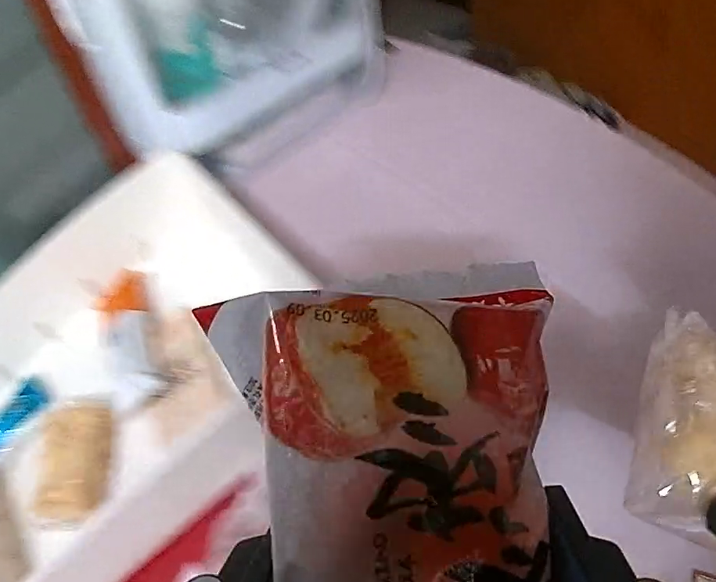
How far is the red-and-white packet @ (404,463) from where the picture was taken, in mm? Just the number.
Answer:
84
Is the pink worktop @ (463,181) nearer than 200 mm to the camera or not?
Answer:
No.
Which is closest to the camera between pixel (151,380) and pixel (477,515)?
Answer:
pixel (477,515)
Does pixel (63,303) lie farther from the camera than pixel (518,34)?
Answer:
No.
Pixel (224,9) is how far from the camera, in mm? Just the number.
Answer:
351
